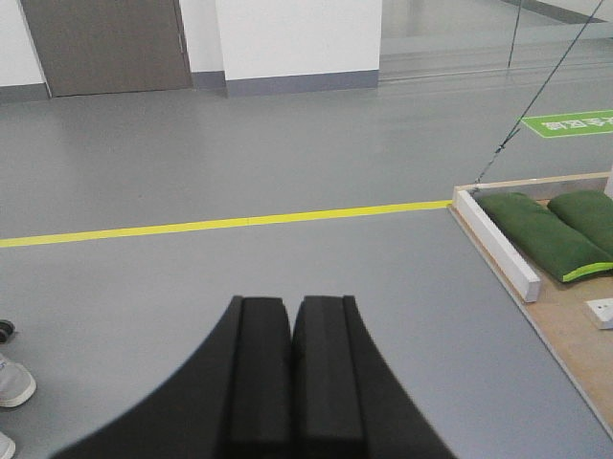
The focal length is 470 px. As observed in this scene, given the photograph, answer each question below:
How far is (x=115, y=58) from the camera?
9.969 feet

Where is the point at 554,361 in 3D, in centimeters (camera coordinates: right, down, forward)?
(63.3, 37.6, 116.6)

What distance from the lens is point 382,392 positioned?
0.095 meters

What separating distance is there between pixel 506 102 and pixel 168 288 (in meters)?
2.118

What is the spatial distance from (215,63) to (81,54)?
82.8 cm

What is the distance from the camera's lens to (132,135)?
253.6 centimetres

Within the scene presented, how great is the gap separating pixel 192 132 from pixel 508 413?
1.990 metres

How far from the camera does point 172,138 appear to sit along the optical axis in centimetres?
246.7

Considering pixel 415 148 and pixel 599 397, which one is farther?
pixel 415 148

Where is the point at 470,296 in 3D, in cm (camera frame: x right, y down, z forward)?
(50.5, 25.4, 136.9)

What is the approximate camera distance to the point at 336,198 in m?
1.880

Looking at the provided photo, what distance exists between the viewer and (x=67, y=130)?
264.0cm

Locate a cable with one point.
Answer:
(536, 95)

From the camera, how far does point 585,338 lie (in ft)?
3.947

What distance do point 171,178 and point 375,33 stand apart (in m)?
1.559

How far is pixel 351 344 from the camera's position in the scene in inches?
4.28

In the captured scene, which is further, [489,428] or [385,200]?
[385,200]

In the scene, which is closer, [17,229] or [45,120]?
[17,229]
